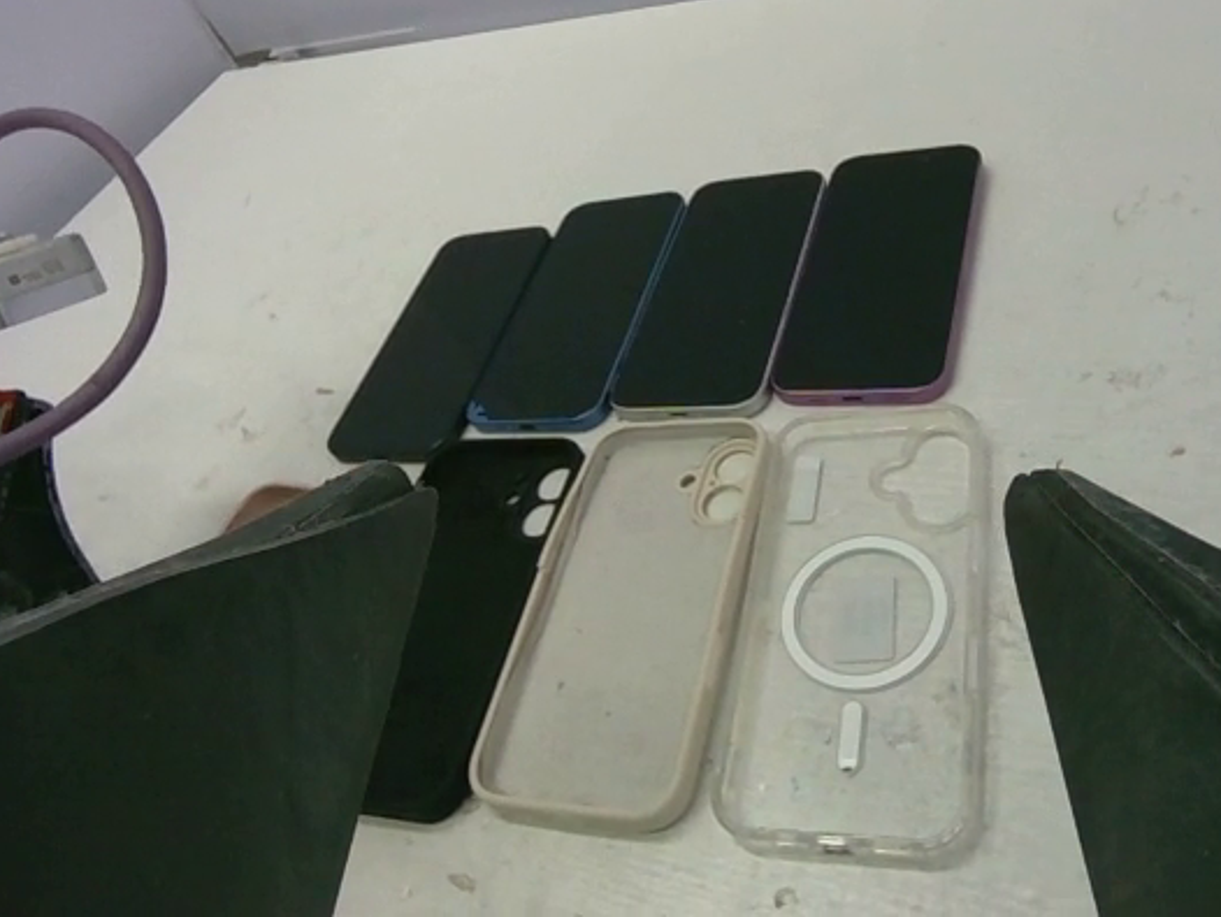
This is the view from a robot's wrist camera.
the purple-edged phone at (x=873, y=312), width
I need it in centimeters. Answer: 6.9 centimeters.
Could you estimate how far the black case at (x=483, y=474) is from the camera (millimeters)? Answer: 422 millimeters.
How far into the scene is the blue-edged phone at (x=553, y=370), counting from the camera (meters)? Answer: 0.449 meters.
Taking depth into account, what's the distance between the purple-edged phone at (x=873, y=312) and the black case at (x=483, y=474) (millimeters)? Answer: 175 millimeters.
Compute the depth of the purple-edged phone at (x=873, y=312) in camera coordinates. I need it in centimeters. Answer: 40.8 centimeters.
